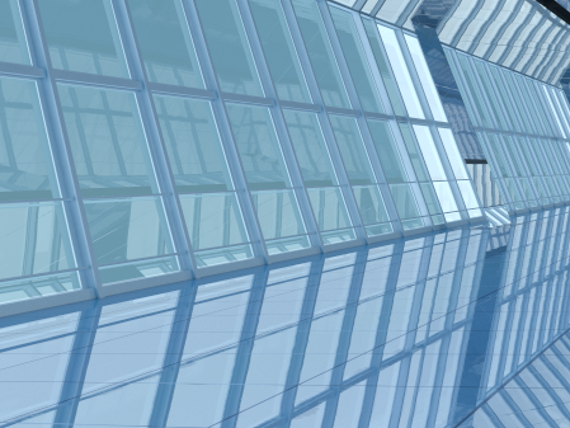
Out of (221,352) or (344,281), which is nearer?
(221,352)

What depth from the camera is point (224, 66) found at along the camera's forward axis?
38.3 meters

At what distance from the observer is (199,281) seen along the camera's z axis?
12793 millimetres

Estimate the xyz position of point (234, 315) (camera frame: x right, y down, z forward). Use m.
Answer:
(-0.39, 0.73, 9.10)

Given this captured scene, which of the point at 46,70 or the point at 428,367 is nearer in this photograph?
the point at 428,367

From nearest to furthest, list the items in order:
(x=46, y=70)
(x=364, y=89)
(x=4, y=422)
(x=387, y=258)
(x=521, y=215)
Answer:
(x=4, y=422) < (x=46, y=70) < (x=387, y=258) < (x=521, y=215) < (x=364, y=89)

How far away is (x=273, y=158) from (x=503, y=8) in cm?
1886

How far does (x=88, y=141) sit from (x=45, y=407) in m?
35.6

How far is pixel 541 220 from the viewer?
24.7 metres

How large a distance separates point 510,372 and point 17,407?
237cm

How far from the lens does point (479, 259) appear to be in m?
13.7

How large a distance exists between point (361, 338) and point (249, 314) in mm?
1934

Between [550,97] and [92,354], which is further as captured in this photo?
[550,97]

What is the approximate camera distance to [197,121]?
124 ft

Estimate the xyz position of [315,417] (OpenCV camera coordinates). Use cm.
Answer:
(13, 79, 501)

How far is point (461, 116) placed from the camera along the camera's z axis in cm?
2381

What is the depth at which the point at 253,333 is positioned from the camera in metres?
7.93

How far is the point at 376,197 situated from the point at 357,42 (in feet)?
22.1

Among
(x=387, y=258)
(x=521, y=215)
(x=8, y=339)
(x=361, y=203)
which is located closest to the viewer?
(x=8, y=339)

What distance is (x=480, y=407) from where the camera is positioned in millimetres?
5004

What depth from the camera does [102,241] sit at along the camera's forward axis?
39840 mm

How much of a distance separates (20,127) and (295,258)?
28.8m

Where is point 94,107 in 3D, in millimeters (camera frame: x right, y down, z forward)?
(-6969, -3814, 40509)
